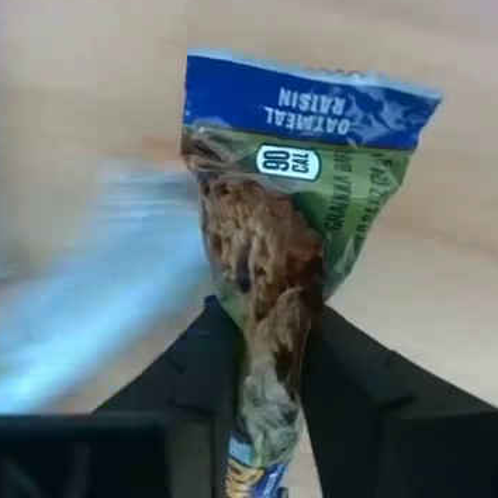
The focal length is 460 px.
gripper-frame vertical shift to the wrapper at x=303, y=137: up: 4 centimeters
